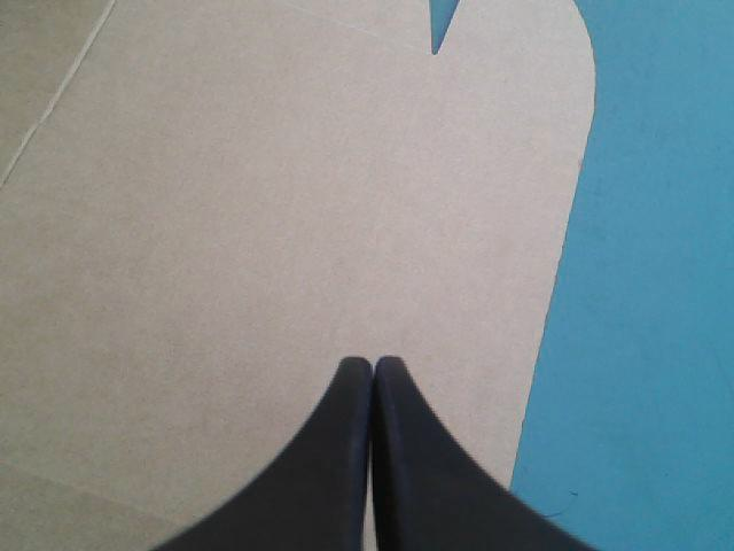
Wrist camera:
The spot at pixel (509, 365) has a depth from the camera of 11 inches.
The spot at pixel (432, 72) sits 13 inches from the camera.
The spot at pixel (615, 242) appears at a camera distance of 12 inches.
From the lens, the spot at pixel (692, 338) is about 12 inches away.
